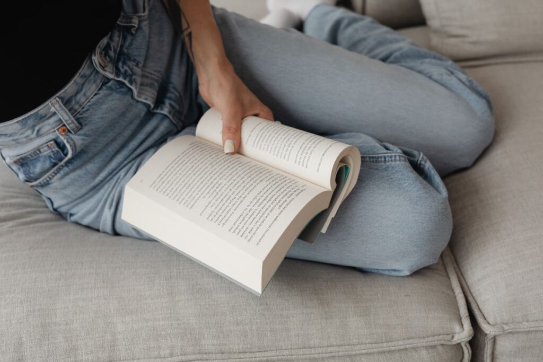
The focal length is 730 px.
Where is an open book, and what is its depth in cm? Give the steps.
Position in the image: (241, 195)
Opposite edges: (122, 212), (357, 177)
Size in pixels = √((357 - 122)² + (212 - 177)²) = 238 px
True size ≈ 25.0 cm
Depth = focal length · true size / size in pixels = 730 · 25.0 / 238 = 76.7 cm
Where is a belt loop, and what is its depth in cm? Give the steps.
Position in the image: (65, 115)
Opposite edges: (52, 99), (77, 131)
Size in pixels = √((77 - 52)² + (131 - 99)²) = 41 px
True size ≈ 4.3 cm
Depth = focal length · true size / size in pixels = 730 · 4.3 / 41 = 76.6 cm
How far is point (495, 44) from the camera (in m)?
1.141
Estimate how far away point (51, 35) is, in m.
0.773
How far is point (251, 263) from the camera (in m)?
0.710
